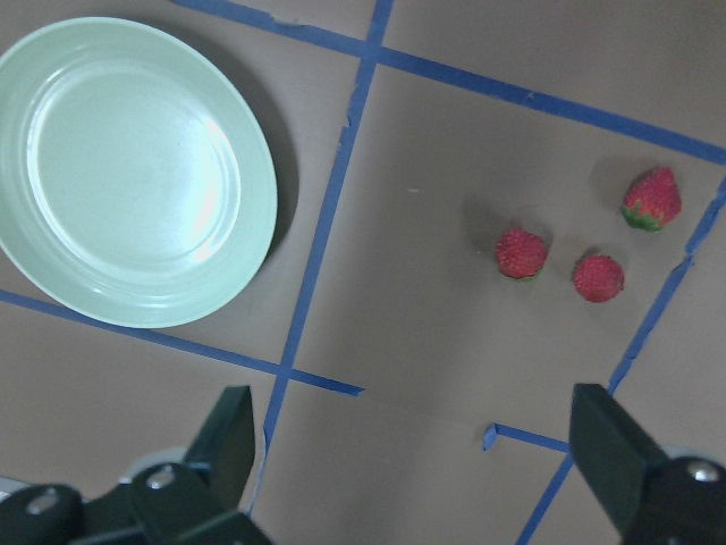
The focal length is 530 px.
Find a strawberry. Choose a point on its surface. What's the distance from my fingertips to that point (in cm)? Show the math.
Where the fingertips would meet: pixel (409, 399), depth ≈ 15.9 cm
Strawberry: pixel (651, 203), depth ≈ 31.5 cm
Forward = object depth − fingertip depth = 31.5 − 15.9 = 15.6 cm
Right of the fingertips ≈ 15.5 cm
Down from the fingertips ≈ -7.9 cm
Distance = √(forward² + right² + down²) = √(15.6² + 15.5² + (-7.9)²) = 23.4 cm
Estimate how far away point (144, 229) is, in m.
0.364
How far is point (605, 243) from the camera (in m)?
0.352
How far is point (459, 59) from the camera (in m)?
0.316
